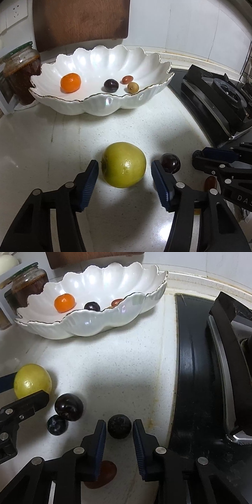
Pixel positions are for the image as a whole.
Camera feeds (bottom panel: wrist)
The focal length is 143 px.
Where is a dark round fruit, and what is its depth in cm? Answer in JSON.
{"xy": [119, 426], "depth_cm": 11.9}
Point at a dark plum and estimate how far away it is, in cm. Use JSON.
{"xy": [69, 407], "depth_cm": 12.6}
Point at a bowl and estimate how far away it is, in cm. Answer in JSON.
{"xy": [94, 323], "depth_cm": 15.1}
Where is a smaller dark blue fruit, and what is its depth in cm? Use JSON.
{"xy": [57, 425], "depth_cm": 12.9}
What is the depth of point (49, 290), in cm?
25.6
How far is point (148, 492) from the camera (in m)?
0.096
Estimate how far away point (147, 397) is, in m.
0.144
